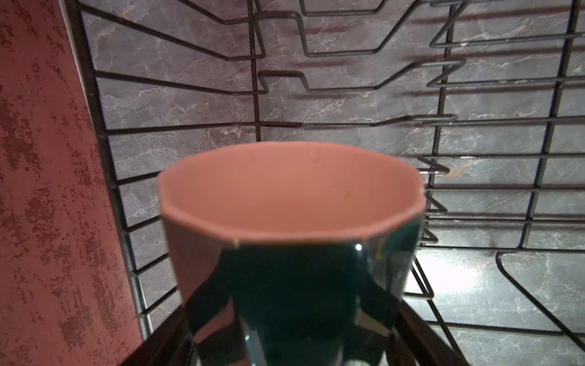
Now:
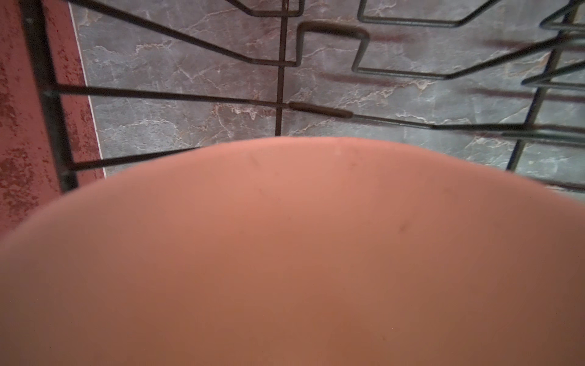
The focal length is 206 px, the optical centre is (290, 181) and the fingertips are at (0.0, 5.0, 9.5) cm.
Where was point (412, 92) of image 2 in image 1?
[358, 100]
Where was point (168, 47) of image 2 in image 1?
[165, 90]
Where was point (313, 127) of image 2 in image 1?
[287, 137]
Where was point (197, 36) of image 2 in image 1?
[187, 80]
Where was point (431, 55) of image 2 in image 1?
[367, 72]
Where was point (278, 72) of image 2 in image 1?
[253, 98]
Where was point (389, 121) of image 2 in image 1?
[345, 125]
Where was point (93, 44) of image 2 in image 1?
[102, 94]
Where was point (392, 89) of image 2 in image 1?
[343, 100]
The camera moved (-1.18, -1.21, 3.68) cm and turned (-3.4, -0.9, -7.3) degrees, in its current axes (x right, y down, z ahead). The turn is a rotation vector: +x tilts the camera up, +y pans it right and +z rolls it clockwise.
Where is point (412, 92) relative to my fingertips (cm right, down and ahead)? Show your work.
Match in image 1: (358, 100)
Lens distortion: small
Without the rotation = (358, 100) rotated by (3.4, 0.9, 7.3) degrees = (374, 95)
Disparity in x = 374 − 412 = -38 px
Pixels from centre = 374 − 290 = 84 px
Depth = (focal length × move right − pixels from centre × move ahead) ÷ disparity = (206 × (-1.18) − 84 × 3.68) ÷ (-38) = (-243.08 − 309.12) ÷ (-38) = -552.2 ÷ (-38) = 14.5 cm
Right of the camera ≈ 8.6 cm
Down from the camera ≈ -5.9 cm
From the fingertips = (right, down, depth) − fingertips = (8.6, -5.9, 14.5) − (0.0, 5.0, 9.5) = (8.6, -10.9, 5.0) cm
Between the fingers? no
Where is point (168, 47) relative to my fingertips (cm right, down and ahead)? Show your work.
Match in image 1: (165, 90)
Lens distortion: small, but non-square pixels can throw off triangulation
Estimated depth ≈ 16.6 cm
Right of the camera ≈ -9.8 cm
Down from the camera ≈ -10.2 cm
From the fingertips = (right, down, depth) − fingertips = (-9.8, -10.2, 16.6) − (0.0, 5.0, 9.5) = (-9.8, -15.2, 7.1) cm
Between the fingers? no
